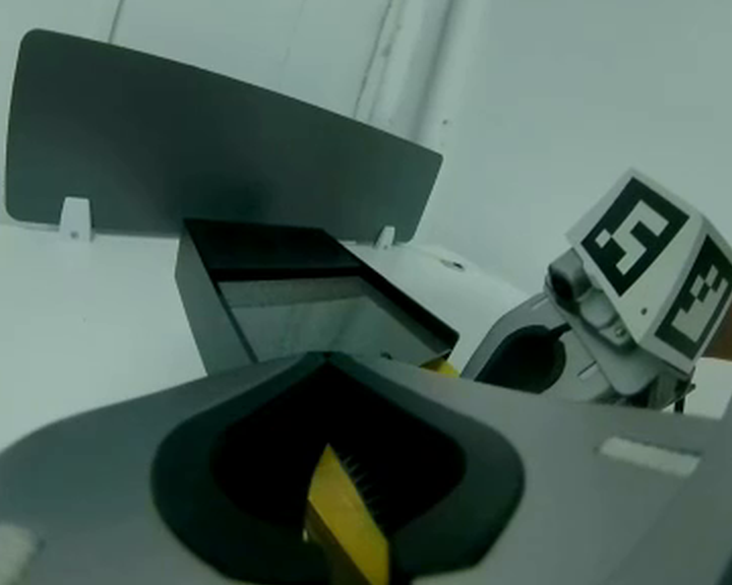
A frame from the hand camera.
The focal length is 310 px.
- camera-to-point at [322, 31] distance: 0.447 m
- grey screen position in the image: [224, 153]
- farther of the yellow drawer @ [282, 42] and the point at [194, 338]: Not in this picture
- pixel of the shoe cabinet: No shoe cabinet in view
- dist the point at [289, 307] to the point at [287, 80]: 0.458 m
